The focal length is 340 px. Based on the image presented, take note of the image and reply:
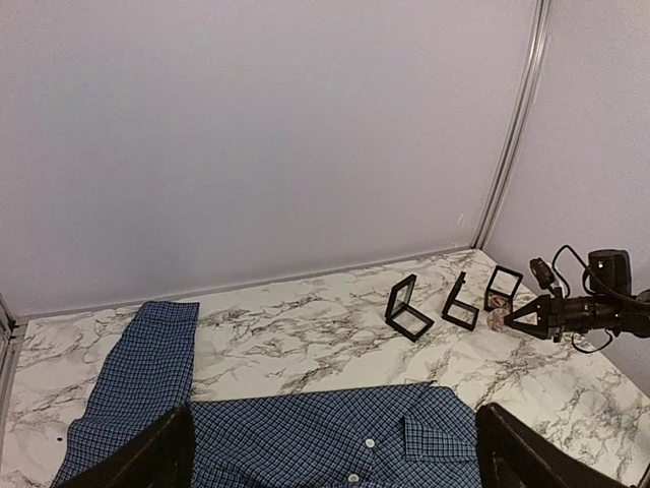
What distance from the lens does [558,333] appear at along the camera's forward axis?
0.462 metres

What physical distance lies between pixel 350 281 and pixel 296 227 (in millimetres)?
163

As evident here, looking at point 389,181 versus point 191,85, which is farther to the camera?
point 389,181

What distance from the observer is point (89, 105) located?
15.29 inches

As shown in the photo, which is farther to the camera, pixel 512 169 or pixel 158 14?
pixel 512 169

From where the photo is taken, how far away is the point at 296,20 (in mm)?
459

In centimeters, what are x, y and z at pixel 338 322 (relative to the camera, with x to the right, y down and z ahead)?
(1.2, 13.0, 60.6)

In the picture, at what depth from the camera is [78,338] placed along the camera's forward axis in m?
0.460

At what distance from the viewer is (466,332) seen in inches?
24.49

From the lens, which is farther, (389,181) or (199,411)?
(389,181)

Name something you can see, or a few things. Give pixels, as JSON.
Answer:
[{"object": "brooch", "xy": [498, 319]}]

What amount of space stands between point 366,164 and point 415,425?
0.479m

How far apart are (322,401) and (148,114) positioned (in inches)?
19.03

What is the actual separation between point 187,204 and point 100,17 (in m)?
0.340

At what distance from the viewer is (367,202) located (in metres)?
0.715

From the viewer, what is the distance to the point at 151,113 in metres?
0.443

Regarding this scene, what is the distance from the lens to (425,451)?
0.393 metres

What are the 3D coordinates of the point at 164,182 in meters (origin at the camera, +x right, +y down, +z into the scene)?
(-0.274, -0.110, 0.507)
